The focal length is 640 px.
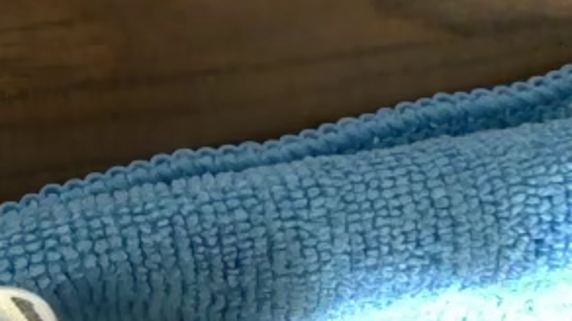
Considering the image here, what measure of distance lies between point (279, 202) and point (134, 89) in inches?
0.96

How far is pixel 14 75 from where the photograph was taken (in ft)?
0.248

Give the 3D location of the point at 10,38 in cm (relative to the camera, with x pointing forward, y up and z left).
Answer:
(7.4, 1.5, 3.4)

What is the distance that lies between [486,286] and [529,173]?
17mm

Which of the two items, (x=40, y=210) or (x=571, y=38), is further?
(x=571, y=38)

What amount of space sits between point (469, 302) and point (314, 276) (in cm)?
2.5

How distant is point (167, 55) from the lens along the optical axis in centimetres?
8.1

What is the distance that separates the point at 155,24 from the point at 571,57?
0.063 m

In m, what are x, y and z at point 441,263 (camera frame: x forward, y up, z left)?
(0.092, -0.014, -0.021)

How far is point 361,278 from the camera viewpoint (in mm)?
90

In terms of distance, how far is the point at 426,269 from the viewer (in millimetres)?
92

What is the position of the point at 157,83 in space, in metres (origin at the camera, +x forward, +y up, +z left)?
(0.082, 0.010, 0.017)

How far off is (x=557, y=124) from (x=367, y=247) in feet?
0.115

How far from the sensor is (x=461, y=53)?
96mm

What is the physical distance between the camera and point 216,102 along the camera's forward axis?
86 millimetres

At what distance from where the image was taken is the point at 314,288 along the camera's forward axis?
3.48 inches

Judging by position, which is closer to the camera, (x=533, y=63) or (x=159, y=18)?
(x=159, y=18)

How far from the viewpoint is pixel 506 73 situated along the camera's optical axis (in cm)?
9.9

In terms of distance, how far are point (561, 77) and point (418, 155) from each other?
2.6 centimetres

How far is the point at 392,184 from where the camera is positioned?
0.090 metres
